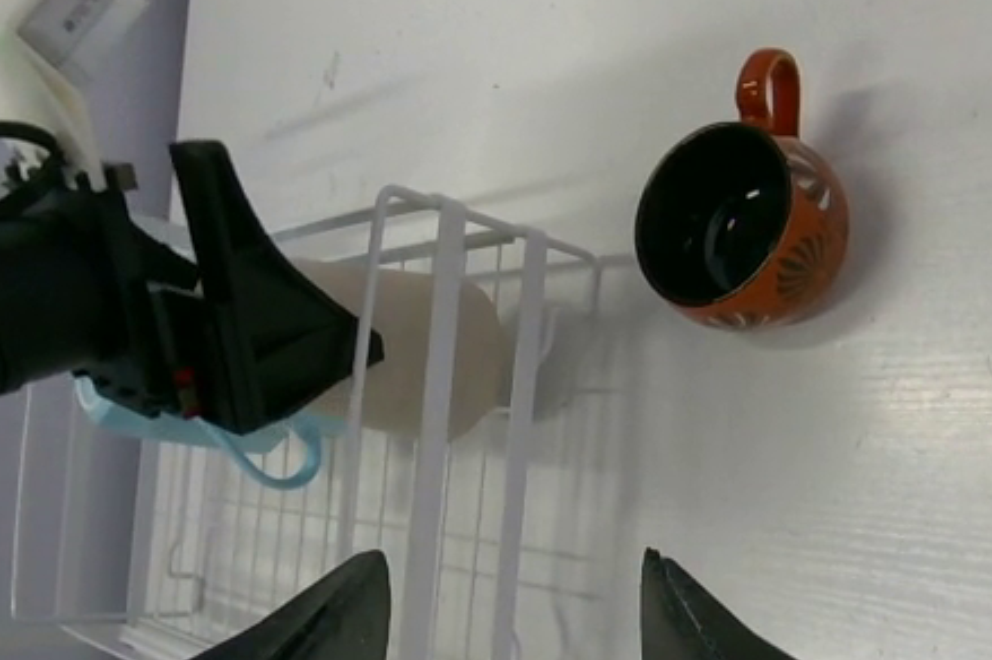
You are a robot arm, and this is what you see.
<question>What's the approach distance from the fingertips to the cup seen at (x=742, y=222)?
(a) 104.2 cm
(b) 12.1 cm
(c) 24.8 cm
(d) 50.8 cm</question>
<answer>c</answer>
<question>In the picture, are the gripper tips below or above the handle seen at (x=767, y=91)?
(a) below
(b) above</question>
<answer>a</answer>
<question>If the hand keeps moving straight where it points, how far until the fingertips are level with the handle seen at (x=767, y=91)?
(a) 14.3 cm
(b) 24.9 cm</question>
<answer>b</answer>
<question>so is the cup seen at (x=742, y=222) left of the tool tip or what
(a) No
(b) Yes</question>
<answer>a</answer>
